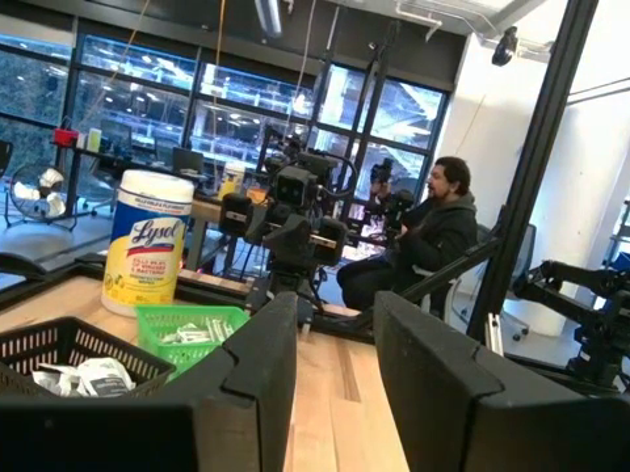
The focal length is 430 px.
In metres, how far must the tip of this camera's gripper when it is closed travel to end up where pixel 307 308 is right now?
0.685

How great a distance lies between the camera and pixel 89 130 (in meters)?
4.127

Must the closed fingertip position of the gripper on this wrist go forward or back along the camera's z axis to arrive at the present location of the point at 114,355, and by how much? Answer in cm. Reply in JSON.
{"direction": "forward", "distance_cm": 33.4}

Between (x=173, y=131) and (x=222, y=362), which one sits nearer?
(x=222, y=362)

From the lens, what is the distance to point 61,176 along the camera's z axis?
3.869m

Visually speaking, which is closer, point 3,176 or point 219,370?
point 219,370

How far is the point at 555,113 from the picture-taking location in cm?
71.5

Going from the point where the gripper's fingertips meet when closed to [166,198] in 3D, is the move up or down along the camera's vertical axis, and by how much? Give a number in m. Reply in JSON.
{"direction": "up", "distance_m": 0.075}

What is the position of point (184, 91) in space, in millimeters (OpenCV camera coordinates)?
(-1286, -1425, 4137)

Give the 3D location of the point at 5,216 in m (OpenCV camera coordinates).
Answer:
(-2.868, -0.177, 3.807)

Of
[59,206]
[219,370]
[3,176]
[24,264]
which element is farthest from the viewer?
[3,176]

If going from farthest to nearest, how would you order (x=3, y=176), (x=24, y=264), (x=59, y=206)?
(x=3, y=176), (x=59, y=206), (x=24, y=264)

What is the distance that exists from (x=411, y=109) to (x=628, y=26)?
186.6cm

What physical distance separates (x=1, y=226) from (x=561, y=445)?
15.066 feet

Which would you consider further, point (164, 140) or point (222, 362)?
point (164, 140)

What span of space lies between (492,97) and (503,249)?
394.5 cm

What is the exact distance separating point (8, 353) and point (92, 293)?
0.294 metres

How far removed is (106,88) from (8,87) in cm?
103.2

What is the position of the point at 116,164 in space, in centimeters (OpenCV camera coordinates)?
(-195.0, -70.0, 408.8)

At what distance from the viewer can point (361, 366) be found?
0.678 metres

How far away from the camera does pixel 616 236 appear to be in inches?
158.97

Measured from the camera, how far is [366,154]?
435.7cm

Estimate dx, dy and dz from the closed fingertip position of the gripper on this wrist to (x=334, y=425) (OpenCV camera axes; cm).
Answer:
(1.6, 20.1, 38.3)

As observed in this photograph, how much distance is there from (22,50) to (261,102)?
8.018 feet

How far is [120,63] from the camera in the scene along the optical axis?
411.6cm

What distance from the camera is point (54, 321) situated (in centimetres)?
45.2

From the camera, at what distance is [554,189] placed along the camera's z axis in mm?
4042
